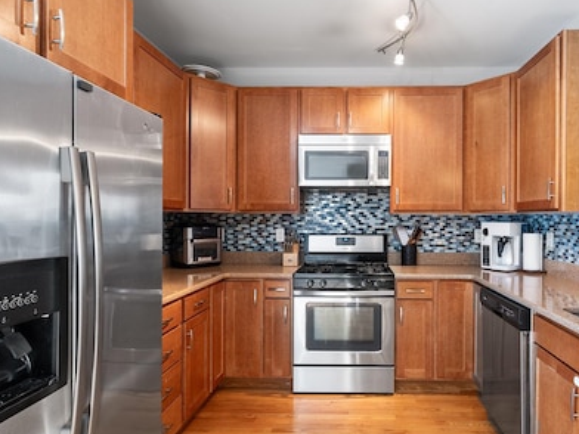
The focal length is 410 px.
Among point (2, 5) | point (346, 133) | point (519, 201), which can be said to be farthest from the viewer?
point (346, 133)

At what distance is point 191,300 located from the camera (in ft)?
8.48

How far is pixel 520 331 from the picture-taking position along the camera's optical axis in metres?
1.94

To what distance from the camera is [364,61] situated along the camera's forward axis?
3.30 metres

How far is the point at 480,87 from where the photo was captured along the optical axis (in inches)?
117

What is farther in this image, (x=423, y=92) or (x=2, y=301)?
(x=423, y=92)

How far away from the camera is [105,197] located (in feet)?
4.47

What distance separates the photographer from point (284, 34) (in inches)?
114

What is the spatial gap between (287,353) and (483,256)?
1651mm

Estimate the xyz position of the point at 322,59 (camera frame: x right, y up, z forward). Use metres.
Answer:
(0.28, 1.26, 3.32)

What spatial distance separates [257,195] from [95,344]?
7.14 feet

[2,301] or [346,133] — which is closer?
[2,301]

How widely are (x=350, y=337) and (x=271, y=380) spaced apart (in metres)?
0.68

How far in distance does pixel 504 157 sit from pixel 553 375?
5.46 ft

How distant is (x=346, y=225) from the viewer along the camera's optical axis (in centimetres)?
350

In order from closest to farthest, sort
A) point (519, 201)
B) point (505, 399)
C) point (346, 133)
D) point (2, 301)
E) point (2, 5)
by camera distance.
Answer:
1. point (2, 301)
2. point (2, 5)
3. point (505, 399)
4. point (519, 201)
5. point (346, 133)

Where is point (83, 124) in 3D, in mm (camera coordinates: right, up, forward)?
(-571, 262, 1273)

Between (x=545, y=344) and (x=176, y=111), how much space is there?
2.67m

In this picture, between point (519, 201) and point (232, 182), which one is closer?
point (519, 201)

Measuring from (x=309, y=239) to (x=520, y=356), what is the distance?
75.4 inches

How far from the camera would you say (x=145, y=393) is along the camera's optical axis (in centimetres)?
162

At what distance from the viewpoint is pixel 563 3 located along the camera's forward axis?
87.2 inches

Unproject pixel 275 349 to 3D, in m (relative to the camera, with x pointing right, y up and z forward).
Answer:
(-0.08, -0.97, 3.09)
